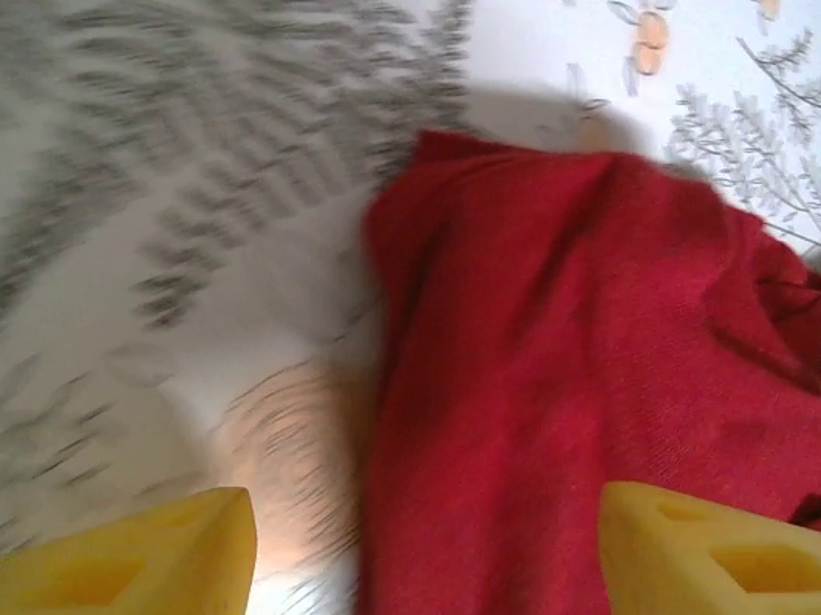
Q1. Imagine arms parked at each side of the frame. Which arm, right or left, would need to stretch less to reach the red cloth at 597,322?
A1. right

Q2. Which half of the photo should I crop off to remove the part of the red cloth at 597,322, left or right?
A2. right

